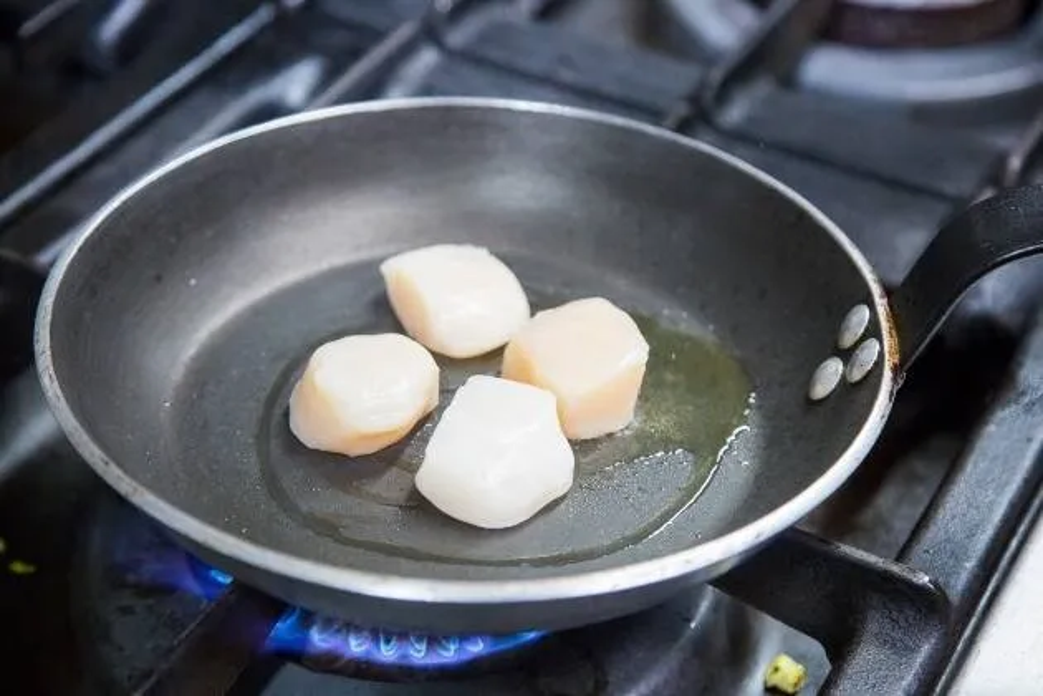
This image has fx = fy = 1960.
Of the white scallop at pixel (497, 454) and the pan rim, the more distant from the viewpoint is the white scallop.
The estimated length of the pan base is 165 mm.
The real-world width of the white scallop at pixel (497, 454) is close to 47 mm.
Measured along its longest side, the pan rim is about 208 mm.
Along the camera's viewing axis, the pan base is 590 mm out.
